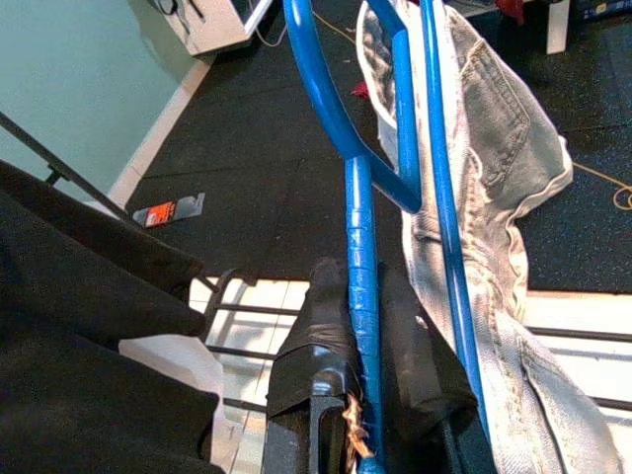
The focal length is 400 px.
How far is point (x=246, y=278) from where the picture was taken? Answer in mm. 1116 mm
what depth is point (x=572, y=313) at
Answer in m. 0.792 m
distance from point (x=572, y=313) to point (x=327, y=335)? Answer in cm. 89.7 cm
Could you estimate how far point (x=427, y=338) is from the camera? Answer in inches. 2.7 in
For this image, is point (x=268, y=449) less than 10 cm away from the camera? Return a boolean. true
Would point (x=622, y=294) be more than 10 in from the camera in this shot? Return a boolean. true
